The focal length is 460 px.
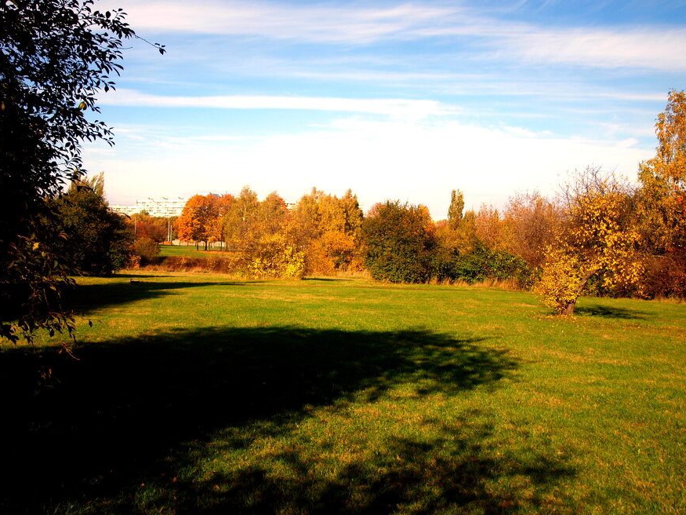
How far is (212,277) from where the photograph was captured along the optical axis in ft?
122

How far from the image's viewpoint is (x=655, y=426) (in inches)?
266

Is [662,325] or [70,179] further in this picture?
[662,325]

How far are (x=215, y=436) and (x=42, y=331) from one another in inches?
332

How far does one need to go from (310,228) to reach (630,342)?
1526 inches

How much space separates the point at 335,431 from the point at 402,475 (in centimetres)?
133

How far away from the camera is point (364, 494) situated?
447cm

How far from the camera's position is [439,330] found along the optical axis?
1422 centimetres

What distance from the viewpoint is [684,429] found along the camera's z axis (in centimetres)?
672

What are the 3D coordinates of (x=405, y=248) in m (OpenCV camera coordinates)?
(4.59, -0.67, 33.97)

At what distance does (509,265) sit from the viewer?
32224mm

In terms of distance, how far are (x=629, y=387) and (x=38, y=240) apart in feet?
31.5

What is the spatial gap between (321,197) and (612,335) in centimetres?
4893

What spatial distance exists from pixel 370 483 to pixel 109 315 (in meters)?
12.4

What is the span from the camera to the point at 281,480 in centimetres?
464

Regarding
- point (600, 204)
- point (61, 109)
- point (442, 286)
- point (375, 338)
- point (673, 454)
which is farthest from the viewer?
point (442, 286)

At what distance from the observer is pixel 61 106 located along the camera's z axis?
4.44 metres

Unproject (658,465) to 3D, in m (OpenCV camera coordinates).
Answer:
(3.66, 2.41, 5.54)

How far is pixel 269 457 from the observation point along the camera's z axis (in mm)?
5152

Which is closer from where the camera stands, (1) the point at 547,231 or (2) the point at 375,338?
(2) the point at 375,338

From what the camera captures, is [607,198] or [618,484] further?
[607,198]

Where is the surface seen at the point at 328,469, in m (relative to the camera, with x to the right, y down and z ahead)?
(-0.16, 2.28, 4.97)

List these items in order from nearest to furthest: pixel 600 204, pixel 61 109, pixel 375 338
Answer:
pixel 61 109 < pixel 375 338 < pixel 600 204
